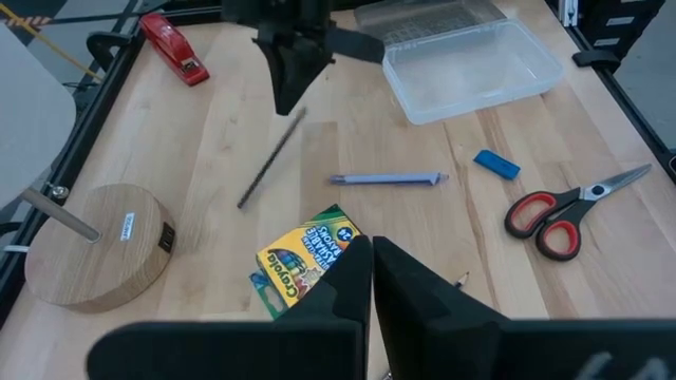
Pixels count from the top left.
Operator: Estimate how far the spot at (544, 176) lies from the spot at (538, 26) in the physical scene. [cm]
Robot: 30.9
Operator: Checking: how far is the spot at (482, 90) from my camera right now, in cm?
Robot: 47.3
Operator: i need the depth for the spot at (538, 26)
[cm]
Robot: 55.0
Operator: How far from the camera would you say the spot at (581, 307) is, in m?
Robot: 0.310
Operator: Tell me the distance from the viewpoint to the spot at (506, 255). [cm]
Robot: 34.3
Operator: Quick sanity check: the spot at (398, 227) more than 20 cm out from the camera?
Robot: Yes
